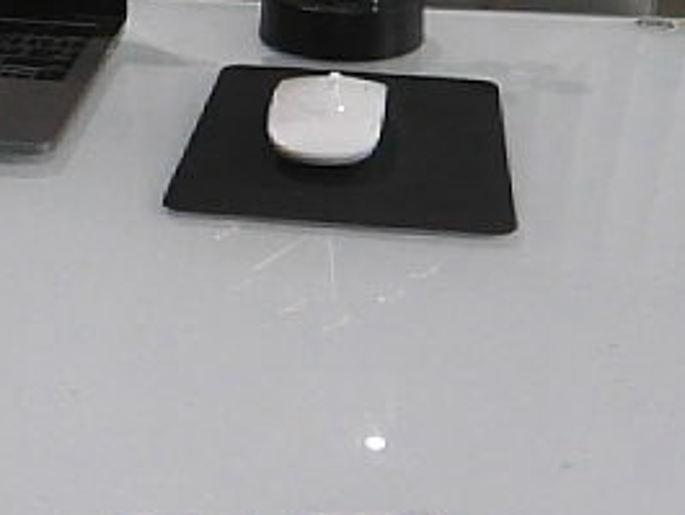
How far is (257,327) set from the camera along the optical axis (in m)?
0.494

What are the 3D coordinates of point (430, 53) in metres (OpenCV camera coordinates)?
(0.055, -0.128, 0.804)

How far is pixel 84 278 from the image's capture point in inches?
20.53

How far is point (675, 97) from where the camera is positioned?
0.753 meters

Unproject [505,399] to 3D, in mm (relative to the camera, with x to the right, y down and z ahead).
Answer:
(58, 51, 460)

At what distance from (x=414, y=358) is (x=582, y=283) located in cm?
9.8

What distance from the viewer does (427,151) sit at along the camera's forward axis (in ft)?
2.155

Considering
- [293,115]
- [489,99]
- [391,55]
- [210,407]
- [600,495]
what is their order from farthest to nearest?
[391,55] > [489,99] > [293,115] > [210,407] > [600,495]

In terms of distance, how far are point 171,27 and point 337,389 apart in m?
0.431

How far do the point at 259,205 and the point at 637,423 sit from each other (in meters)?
0.210

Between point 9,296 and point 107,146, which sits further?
point 107,146

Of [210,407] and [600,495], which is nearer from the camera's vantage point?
[600,495]

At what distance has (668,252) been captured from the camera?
0.571m

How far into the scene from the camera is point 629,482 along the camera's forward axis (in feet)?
1.382

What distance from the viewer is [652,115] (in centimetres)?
72.5

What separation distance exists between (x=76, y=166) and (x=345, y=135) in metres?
0.133

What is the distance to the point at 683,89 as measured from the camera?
2.502ft

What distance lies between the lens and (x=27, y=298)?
0.504 metres

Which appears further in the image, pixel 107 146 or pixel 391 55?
pixel 391 55

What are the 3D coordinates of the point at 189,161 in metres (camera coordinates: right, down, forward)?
(-0.076, -0.047, 0.626)

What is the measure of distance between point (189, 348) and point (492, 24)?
45.3 cm

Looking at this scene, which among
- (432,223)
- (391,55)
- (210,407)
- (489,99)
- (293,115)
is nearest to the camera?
(210,407)

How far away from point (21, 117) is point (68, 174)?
5.8 cm
